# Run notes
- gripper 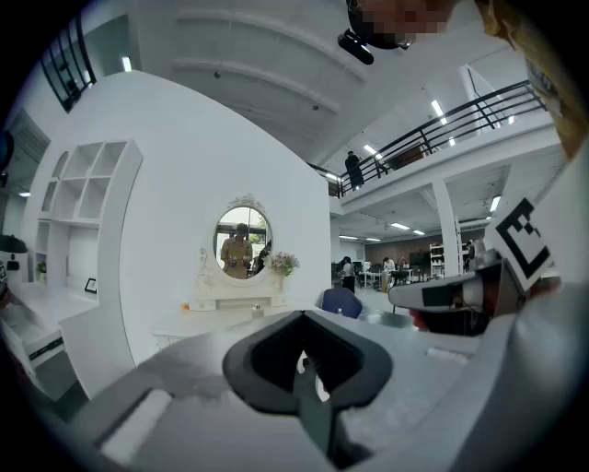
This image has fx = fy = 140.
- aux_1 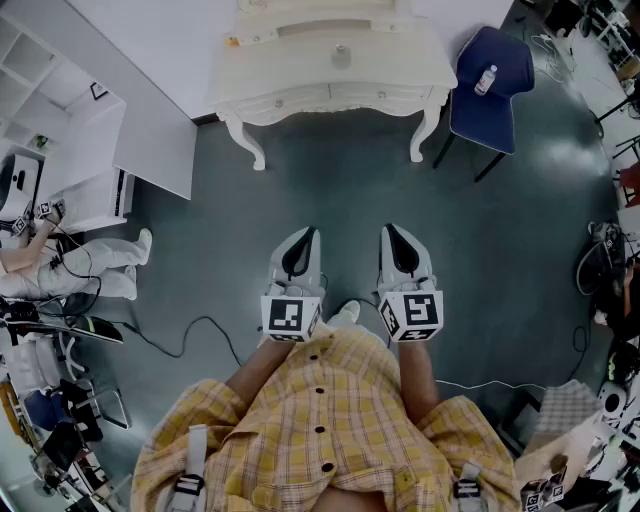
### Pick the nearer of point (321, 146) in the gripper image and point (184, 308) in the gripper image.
The nearer one is point (184, 308) in the gripper image.

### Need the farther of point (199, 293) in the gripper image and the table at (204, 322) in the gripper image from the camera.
Point (199, 293) in the gripper image is deeper.

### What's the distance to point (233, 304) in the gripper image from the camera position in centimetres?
Approximately 89.5 centimeters.

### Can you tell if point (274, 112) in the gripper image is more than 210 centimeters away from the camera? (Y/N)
Y

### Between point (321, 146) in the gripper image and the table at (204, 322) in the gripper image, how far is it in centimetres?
Best guess: 525.0 centimeters.

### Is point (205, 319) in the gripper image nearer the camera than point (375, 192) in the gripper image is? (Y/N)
Y

